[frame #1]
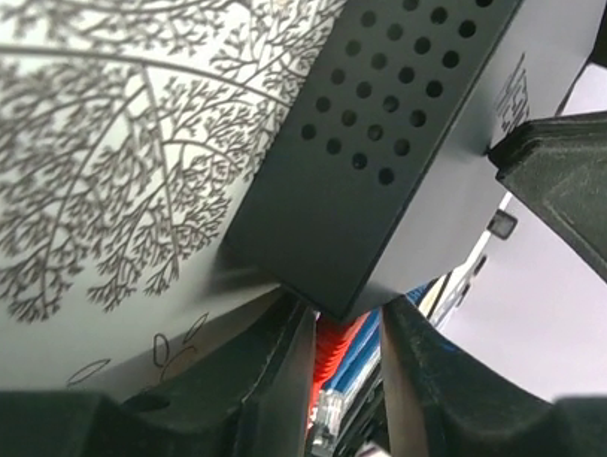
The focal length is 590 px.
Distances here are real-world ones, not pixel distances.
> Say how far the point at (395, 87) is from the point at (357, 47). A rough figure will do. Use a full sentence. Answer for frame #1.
A string stretched from the point at (395, 87) to the point at (357, 47) would measure 1cm.
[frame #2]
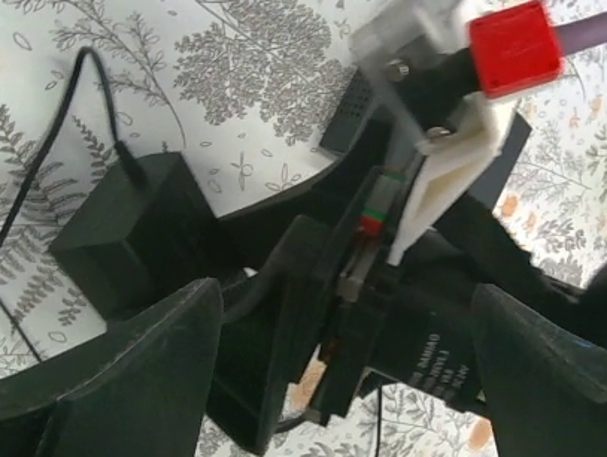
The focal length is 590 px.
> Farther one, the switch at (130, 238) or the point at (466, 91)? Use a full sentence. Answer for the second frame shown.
From the camera's viewpoint, the farther of the switch at (130, 238) and the point at (466, 91) is the switch at (130, 238).
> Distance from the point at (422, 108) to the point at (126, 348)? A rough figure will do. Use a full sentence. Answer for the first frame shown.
Measured in 3D, the distance from the point at (126, 348) to the point at (422, 108) is 6cm.
